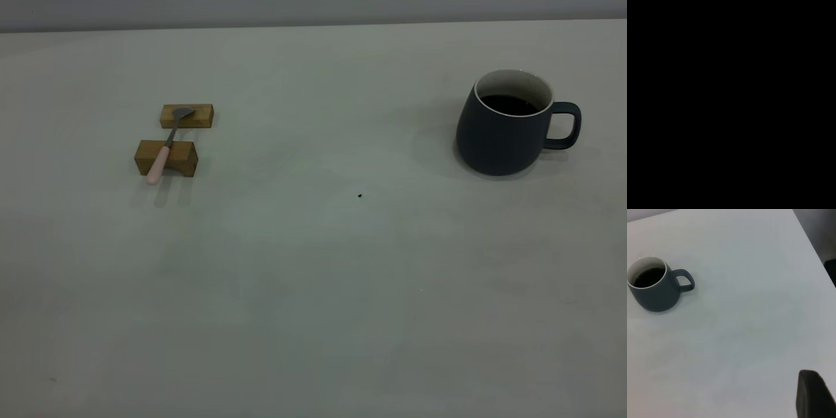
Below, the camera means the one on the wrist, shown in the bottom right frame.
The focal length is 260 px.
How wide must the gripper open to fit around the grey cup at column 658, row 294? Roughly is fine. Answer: Approx. 11 cm.
